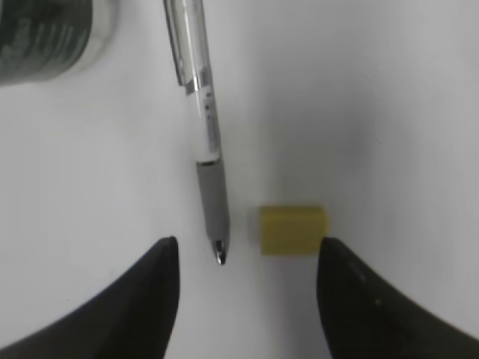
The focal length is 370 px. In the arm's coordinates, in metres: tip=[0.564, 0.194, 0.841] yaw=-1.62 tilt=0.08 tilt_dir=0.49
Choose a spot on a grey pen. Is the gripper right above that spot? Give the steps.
Grey pen: at (185, 14)
Where the gripper would land: (250, 193)
Error right in the image ≈ -0.028 m
Error up in the image ≈ 0.081 m
Image right, in the arm's axes = (cos(yaw), sin(yaw)) = (cos(-1.62), sin(-1.62)) = (-0.049, -0.999)
Image up, in the arm's axes = (-sin(yaw), cos(yaw)) = (0.999, -0.049)
Move = error right × image right + error up × image up = -0.028 × (-0.049, -0.999) + 0.081 × (0.999, -0.049) = (0.082, 0.024) m
Goal = tip + move = (0.564, 0.194) + (0.082, 0.024) = (0.646, 0.218) m
Distance to move = √(0.082² + 0.024²) = 0.085 m
Lined up (within 0.02 m)? 0.085 ≥ 0.02, so no
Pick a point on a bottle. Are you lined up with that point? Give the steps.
Bottle: at (52, 39)
Where the gripper would land: (250, 193)
Error right in the image ≈ -0.062 m
Error up in the image ≈ 0.070 m
Image right, in the arm's axes = (cos(yaw), sin(yaw)) = (cos(-1.62), sin(-1.62)) = (-0.049, -0.999)
Image up, in the arm's axes = (-sin(yaw), cos(yaw)) = (0.999, -0.049)
Move = error right × image right + error up × image up = -0.062 × (-0.049, -0.999) + 0.070 × (0.999, -0.049) = (0.073, 0.059) m
Goal = tip + move = (0.564, 0.194) + (0.073, 0.059) = (0.637, 0.253) m
Distance to move = √(0.073² + 0.059²) = 0.094 m
Lined up (within 0.02 m)? 0.094 ≥ 0.02, so no
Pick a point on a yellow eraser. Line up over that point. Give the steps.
Yellow eraser: at (293, 231)
Where the gripper would land: (250, 193)
Error right in the image ≈ 0.021 m
Error up in the image ≈ -0.015 m
Image right, in the arm's axes = (cos(yaw), sin(yaw)) = (cos(-1.62), sin(-1.62)) = (-0.049, -0.999)
Image up, in the arm's axes = (-sin(yaw), cos(yaw)) = (0.999, -0.049)
Move = error right × image right + error up × image up = 0.021 × (-0.049, -0.999) + (-0.015) × (0.999, -0.049) = (-0.016, -0.020) m
Goal = tip + move = (0.564, 0.194) + (-0.016, -0.020) = (0.548, 0.174) m
Distance to move = √((-0.016)² + (-0.020)²) = 0.026 m
Lined up before moving (within 0.02 m)? 0.026 ≥ 0.02, so no
